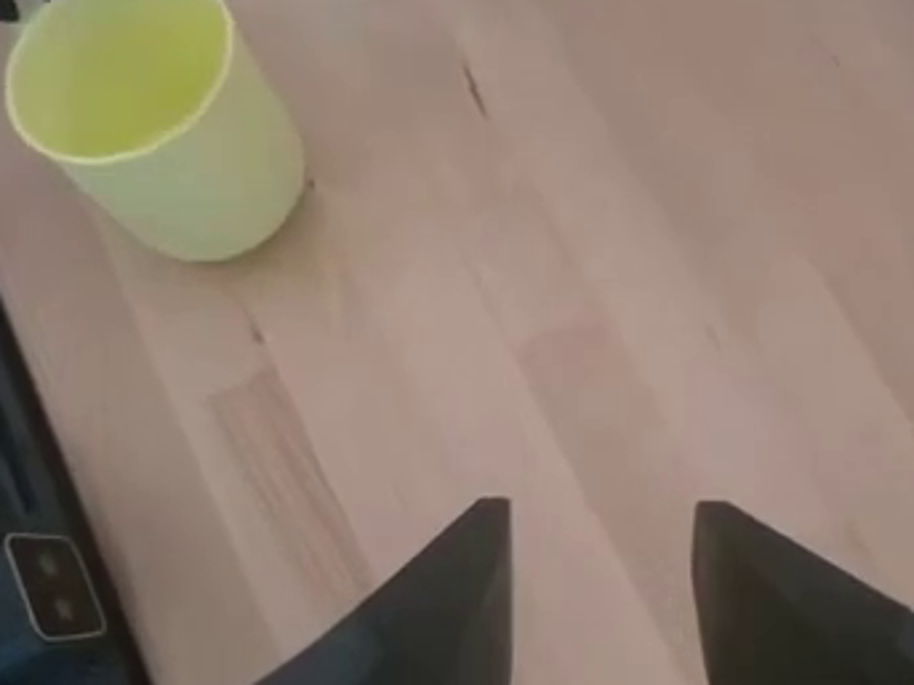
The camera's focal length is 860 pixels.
According to the wrist camera, the yellow-green mug at 142,94 sits relative to the claw's center line at 0.048 metres up.
To be level with the yellow-green mug at 142,94, the gripper must still advance 0.280 metres.
The lateral move that lines the hand up with the yellow-green mug at 142,94 is 0.177 metres left.
